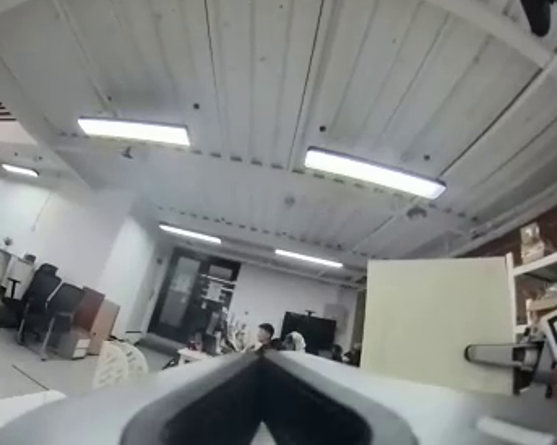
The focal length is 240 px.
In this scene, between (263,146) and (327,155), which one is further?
(263,146)

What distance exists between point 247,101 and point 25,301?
13.018 ft

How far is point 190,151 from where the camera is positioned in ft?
8.865

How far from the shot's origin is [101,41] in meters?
1.456

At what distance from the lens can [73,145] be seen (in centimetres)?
261.1

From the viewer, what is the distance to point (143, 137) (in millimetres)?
1916

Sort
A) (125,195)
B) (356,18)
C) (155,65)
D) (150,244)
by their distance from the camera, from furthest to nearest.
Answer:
(150,244), (125,195), (155,65), (356,18)

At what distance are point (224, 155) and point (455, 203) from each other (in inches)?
107.61

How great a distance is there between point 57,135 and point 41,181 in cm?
175.0

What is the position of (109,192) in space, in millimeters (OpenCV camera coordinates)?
(-2933, -562, 3680)

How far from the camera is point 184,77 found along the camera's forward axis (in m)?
1.788

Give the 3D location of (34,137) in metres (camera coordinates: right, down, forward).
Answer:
(-3.243, -1.226, 2.298)

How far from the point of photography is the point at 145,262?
444.9cm

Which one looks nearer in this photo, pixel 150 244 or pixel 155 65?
pixel 155 65

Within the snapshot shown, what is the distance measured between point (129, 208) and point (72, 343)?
2.263 m

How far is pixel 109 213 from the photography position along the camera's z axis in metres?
3.533

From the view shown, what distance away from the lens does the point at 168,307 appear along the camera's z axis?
14.828 feet

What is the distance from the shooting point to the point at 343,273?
5248 mm

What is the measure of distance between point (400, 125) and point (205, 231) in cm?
362.4

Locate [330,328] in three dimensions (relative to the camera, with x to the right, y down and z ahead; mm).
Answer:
(1189, 2351, 5150)

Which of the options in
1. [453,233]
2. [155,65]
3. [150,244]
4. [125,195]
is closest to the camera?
[155,65]

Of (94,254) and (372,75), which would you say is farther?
(94,254)

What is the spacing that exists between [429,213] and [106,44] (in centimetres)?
373.1
